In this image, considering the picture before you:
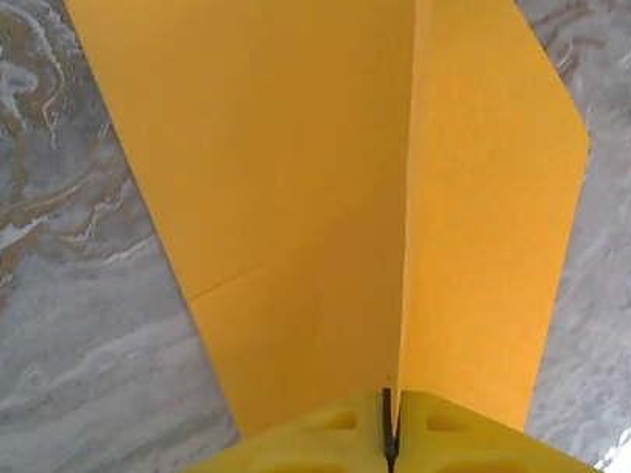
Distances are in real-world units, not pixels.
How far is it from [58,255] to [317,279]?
49mm

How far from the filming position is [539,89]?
0.135 m

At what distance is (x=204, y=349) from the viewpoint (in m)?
0.120

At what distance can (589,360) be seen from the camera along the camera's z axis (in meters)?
0.123

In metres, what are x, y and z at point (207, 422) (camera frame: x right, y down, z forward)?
(-0.019, 0.034, 0.117)

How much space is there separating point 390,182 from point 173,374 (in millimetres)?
56

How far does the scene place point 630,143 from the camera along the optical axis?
0.134 metres

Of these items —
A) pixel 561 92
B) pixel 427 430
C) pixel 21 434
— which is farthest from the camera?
pixel 561 92

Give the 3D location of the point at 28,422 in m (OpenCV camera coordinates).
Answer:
(-0.050, 0.033, 0.116)

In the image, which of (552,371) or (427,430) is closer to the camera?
(427,430)

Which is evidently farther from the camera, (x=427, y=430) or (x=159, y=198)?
(x=159, y=198)

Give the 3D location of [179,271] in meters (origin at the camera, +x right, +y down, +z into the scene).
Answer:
(-0.026, 0.007, 0.122)

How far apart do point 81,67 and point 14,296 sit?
0.157ft

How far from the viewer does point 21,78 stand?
129mm

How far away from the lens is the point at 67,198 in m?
0.125

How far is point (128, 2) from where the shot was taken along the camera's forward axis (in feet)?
0.434

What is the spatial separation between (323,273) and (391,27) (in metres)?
0.057

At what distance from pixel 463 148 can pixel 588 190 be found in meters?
0.030

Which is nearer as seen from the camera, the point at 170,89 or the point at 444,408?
the point at 444,408

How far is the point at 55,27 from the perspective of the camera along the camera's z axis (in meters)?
0.132

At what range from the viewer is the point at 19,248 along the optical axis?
12.2 centimetres

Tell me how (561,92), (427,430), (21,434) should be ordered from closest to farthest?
1. (427,430)
2. (21,434)
3. (561,92)
